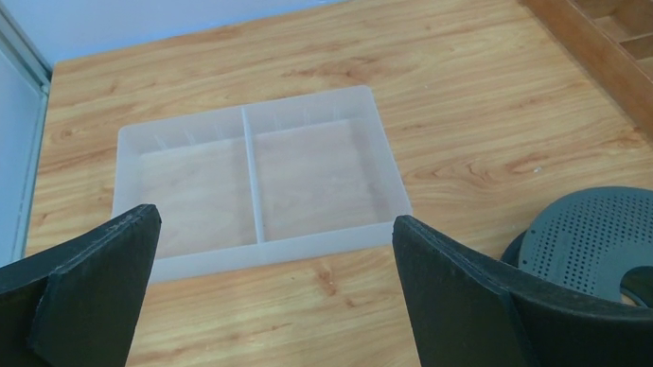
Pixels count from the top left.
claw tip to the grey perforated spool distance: 326 mm
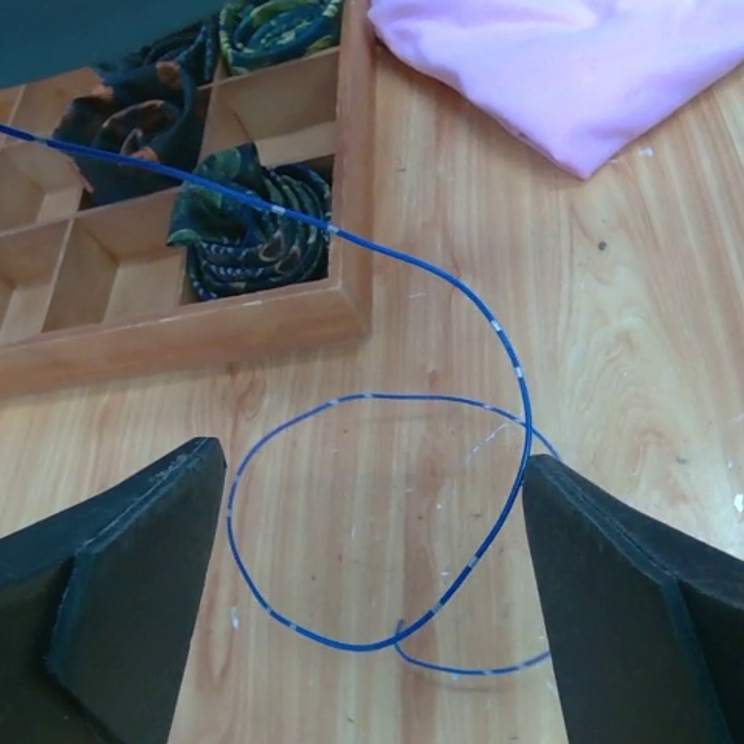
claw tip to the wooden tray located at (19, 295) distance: 391 mm
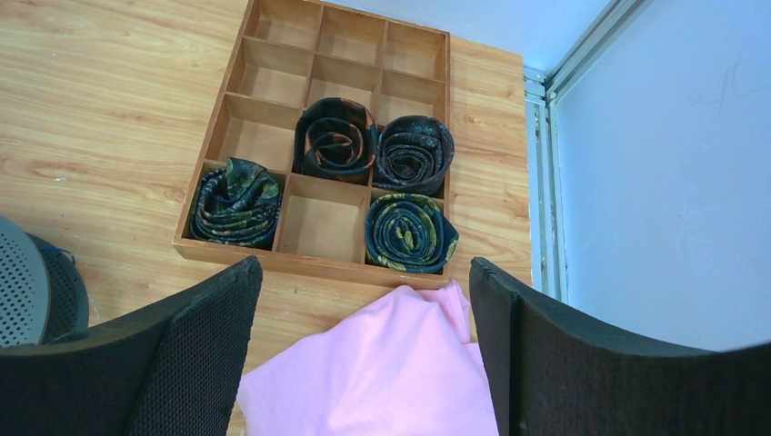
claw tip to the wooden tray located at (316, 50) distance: 420 mm
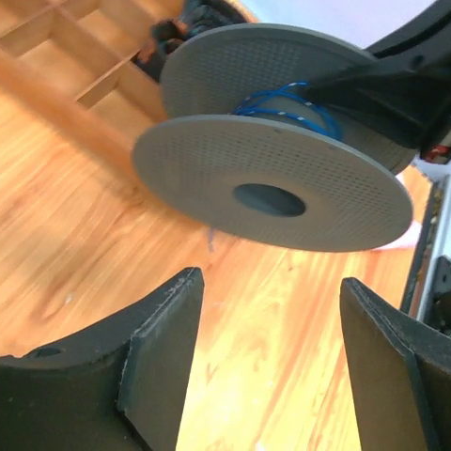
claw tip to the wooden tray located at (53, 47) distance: 438 mm
